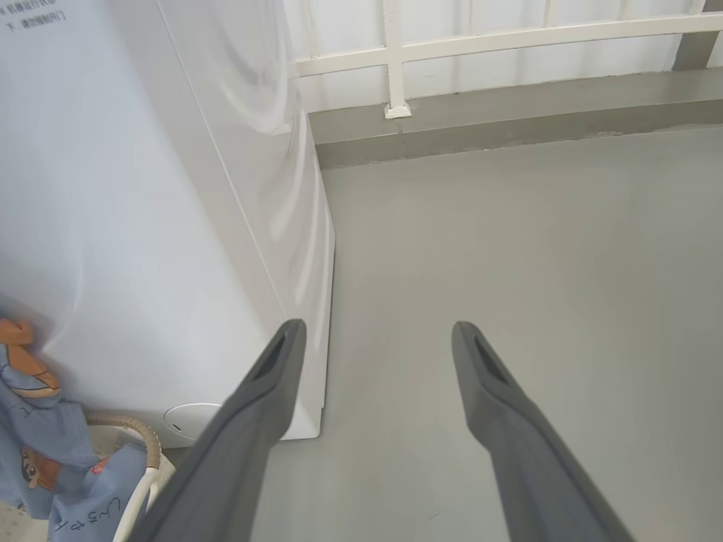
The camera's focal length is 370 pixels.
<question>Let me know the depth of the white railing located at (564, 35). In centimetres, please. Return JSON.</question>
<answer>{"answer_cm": 86.1}</answer>
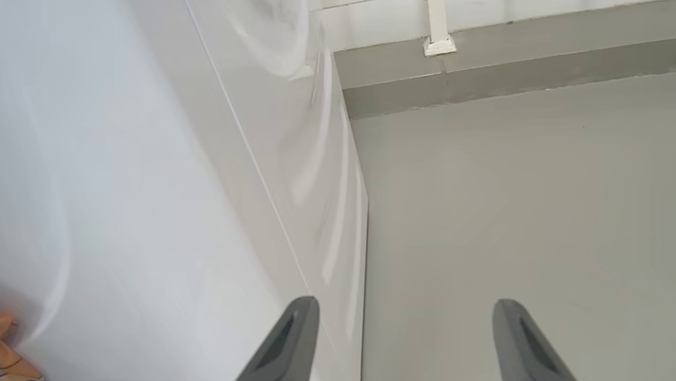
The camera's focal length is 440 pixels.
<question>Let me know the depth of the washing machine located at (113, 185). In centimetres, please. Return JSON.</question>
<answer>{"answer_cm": 23.9}</answer>
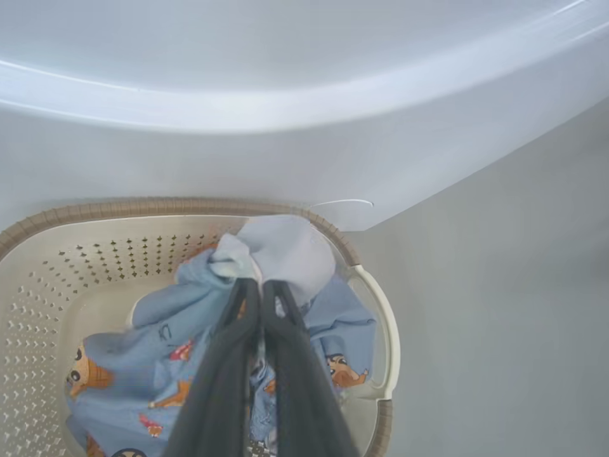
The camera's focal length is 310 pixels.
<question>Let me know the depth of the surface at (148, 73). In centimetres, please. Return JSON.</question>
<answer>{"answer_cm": 13.7}</answer>
